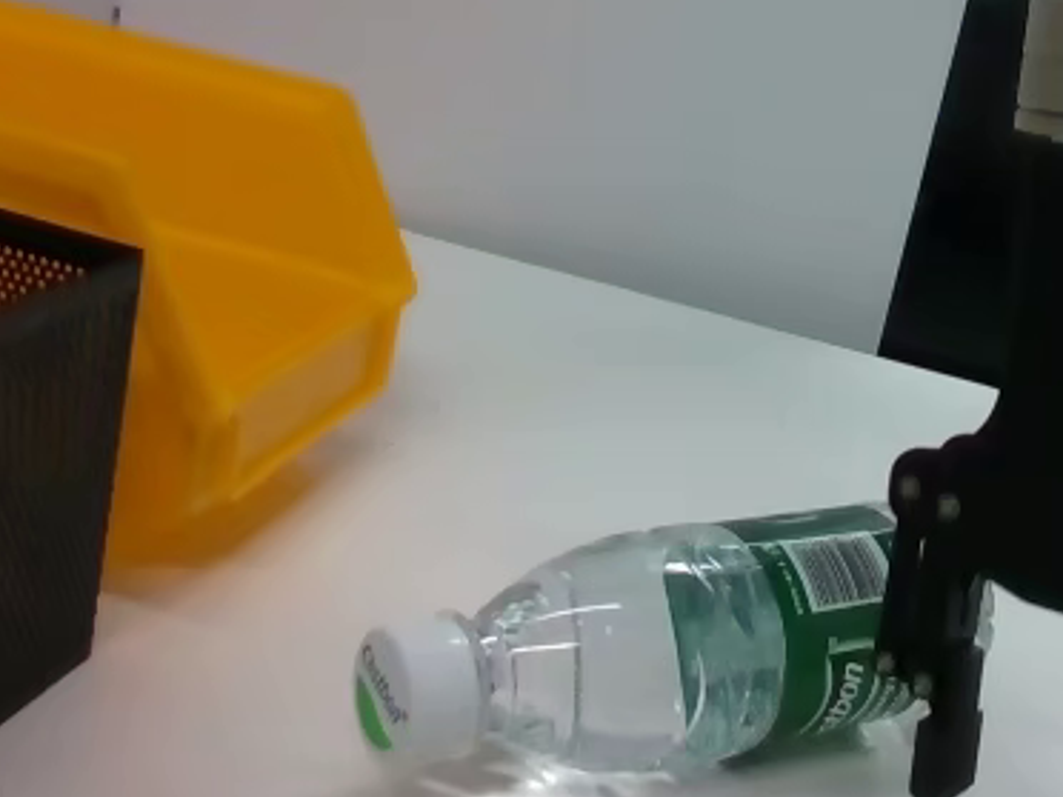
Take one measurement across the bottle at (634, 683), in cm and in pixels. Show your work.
True size ≈ 5.7 cm
Endpoints: (610, 538), (649, 774)
Apparent size = √((649 - 610)² + (774 - 538)²) = 239 px
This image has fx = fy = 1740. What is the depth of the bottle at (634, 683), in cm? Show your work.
Depth = focal length · true size / apparent size = 1740 · 5.7 / 239 = 41.5 cm
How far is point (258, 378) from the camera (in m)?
0.482
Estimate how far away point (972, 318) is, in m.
2.034
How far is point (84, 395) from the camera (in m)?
0.399
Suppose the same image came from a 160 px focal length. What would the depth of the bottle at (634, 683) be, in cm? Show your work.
Depth = focal length · true size / apparent size = 160 · 5.7 / 239 = 3.8 cm
